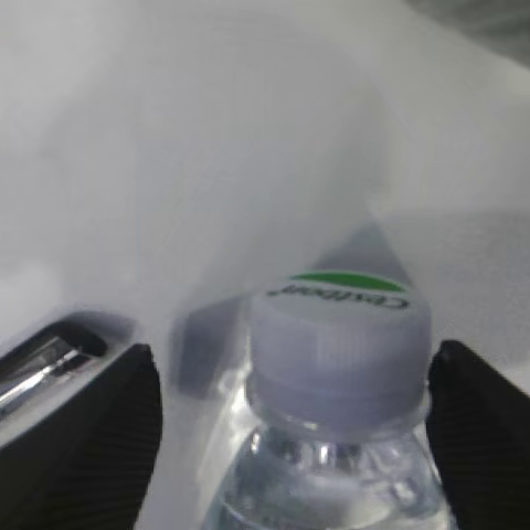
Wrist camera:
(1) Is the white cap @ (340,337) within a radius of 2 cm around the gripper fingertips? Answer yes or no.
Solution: No
